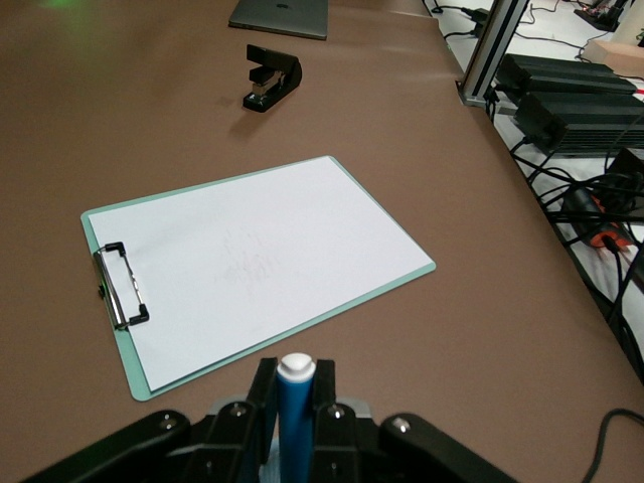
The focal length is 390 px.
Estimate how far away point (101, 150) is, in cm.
47.4
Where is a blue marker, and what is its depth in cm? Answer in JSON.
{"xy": [296, 369], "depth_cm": 13.8}
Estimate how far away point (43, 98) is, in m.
0.53
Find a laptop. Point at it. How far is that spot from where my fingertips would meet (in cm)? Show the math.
Where the fingertips would meet: pixel (298, 385), depth ≈ 16.4 cm
Laptop: pixel (289, 17), depth ≈ 88.6 cm
Forward = object depth - fingertip depth = 88.6 - 16.4 = 72.2 cm
Right of the fingertips ≈ -7.0 cm
Down from the fingertips ≈ -57.7 cm
Total distance = sqrt(forward^2 + right^2 + down^2) = sqrt(72.2^2 + (-7.0)^2 + (-57.7)^2) = 92.7 cm
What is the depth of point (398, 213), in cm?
47.5
